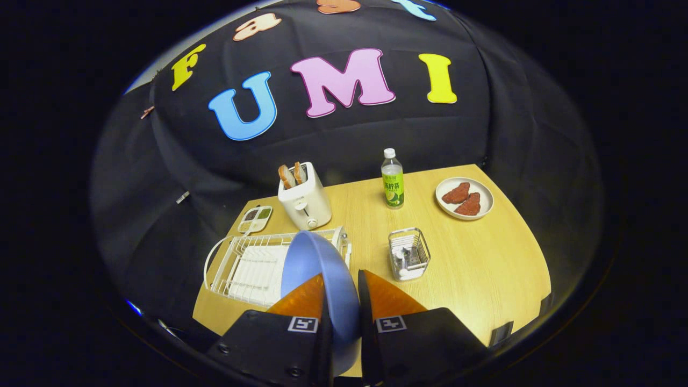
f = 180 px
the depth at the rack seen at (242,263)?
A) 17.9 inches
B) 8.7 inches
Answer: A
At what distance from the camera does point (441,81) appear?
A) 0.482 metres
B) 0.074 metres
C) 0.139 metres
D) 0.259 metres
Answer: A
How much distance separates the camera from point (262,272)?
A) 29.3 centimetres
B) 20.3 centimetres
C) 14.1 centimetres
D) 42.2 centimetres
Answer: D
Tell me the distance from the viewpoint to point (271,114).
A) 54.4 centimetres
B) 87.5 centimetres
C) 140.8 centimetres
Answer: A
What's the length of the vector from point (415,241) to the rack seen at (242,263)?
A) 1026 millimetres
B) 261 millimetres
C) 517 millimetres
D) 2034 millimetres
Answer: C
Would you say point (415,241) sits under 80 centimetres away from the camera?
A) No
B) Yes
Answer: B
